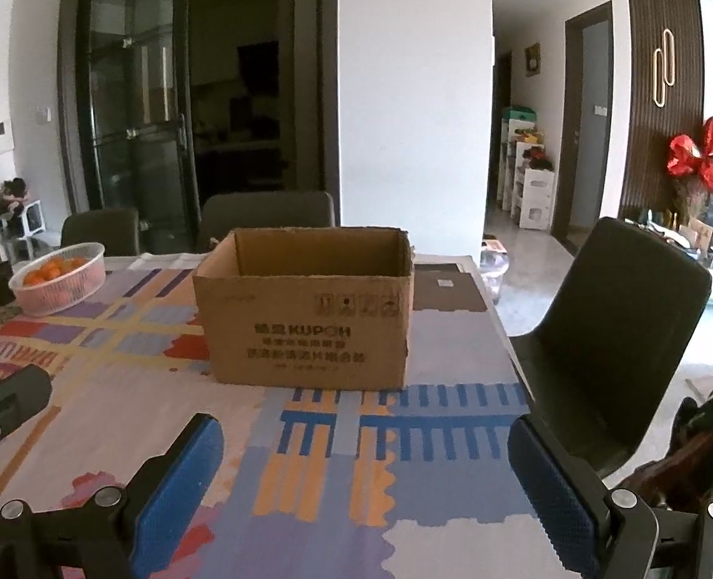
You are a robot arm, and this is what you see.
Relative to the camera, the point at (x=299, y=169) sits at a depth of 67.3 inches.
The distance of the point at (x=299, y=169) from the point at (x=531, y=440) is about 69.1 inches.
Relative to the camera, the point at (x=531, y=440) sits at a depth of 3.5 inches.
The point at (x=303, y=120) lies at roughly 62.3 inches from the camera.
